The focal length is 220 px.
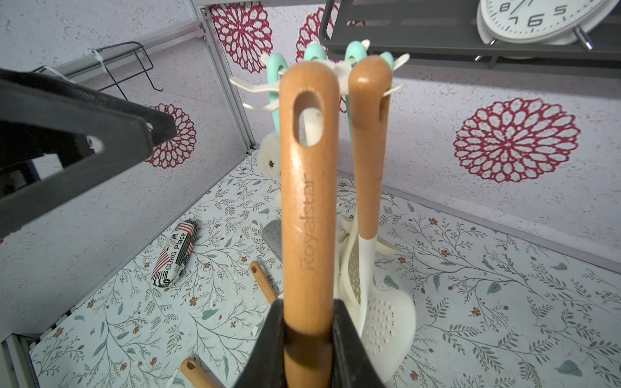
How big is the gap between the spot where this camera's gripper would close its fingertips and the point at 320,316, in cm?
1.0

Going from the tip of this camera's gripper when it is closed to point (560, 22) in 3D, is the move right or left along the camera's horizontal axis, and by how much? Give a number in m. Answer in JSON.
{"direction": "right", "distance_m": 0.242}

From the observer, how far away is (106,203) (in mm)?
548

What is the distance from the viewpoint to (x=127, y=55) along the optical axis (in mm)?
476

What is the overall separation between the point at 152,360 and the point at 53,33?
597mm

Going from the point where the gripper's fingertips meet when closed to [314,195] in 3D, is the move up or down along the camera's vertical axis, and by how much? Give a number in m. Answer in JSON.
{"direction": "up", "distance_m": 0.049}

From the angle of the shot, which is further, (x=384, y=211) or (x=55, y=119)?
(x=384, y=211)

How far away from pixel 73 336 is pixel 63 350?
0.024 metres

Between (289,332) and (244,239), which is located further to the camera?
(244,239)

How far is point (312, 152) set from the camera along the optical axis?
0.079m

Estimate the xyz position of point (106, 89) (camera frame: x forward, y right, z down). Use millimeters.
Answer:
(459, -428, -199)

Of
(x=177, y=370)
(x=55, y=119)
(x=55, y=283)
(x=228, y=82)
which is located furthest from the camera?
(x=228, y=82)

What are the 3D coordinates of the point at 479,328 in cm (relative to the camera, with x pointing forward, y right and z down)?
(36.6, 28.9, 21.9)

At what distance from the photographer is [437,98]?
42.5 centimetres

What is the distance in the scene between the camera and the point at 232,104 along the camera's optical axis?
0.750m

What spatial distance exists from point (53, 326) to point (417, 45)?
0.893 m

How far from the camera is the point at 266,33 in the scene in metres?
0.538

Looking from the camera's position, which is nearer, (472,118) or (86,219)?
(472,118)

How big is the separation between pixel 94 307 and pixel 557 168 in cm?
97.7

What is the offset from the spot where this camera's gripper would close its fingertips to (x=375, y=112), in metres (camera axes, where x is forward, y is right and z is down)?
(0.014, 0.033, -0.087)

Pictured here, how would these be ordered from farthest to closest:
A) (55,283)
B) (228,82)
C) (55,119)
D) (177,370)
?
(228,82) → (55,283) → (177,370) → (55,119)

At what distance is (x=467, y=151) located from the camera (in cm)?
45.5

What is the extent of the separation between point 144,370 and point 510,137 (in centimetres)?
78.0

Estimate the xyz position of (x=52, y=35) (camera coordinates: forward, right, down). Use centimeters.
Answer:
(40.2, -47.4, -26.8)

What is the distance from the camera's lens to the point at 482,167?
18.03 inches

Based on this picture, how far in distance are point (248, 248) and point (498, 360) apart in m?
0.498

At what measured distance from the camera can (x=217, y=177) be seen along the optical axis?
75.5 cm
